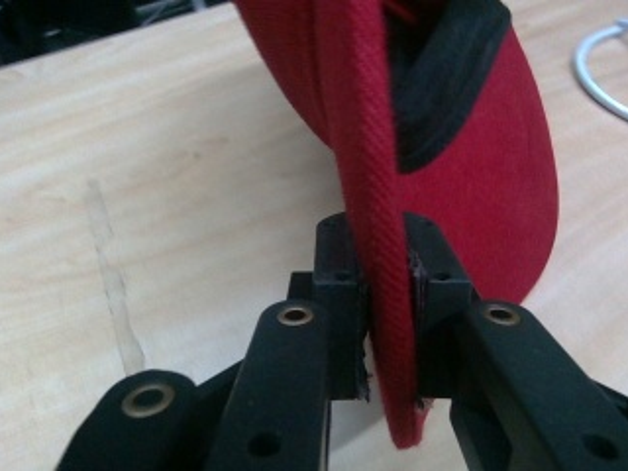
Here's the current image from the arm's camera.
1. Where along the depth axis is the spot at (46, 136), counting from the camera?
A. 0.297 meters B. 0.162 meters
A
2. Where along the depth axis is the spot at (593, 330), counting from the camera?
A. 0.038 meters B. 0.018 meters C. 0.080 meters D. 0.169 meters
D
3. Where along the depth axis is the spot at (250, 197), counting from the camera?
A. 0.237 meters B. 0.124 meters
A
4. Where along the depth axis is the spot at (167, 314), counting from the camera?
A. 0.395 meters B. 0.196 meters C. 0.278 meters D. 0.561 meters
B
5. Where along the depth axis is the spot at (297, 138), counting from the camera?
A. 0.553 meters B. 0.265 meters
B
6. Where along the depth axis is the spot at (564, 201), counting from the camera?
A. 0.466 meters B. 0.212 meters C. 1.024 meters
B
